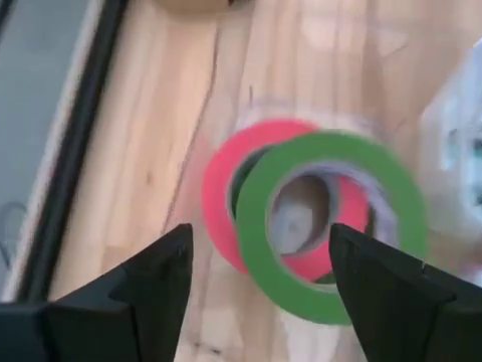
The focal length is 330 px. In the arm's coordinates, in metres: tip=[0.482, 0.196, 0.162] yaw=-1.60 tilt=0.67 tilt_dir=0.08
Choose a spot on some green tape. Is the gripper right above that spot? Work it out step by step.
Green tape: pixel (302, 298)
Spot straight below the gripper: (265, 262)
Gap right in the image ~ 0.020 m
Gap up in the image ~ -0.019 m
Image right, in the arm's axes = (cos(yaw), sin(yaw)) = (cos(-1.60), sin(-1.60)) = (-0.029, -1.000)
Image up, in the arm's axes = (-sin(yaw), cos(yaw)) = (1.000, -0.029)
Move = gap right * image right + gap up * image up = 0.020 * (-0.029, -1.000) + (-0.019) * (1.000, -0.029) = (-0.020, -0.019) m
Goal = tip + move = (0.482, 0.196) + (-0.020, -0.019) = (0.462, 0.177) m
Distance to move = sqrt((-0.020)**2 + (-0.019)**2) = 0.028 m
Lined up (within 0.02 m)? 0.028 >= 0.02, so no
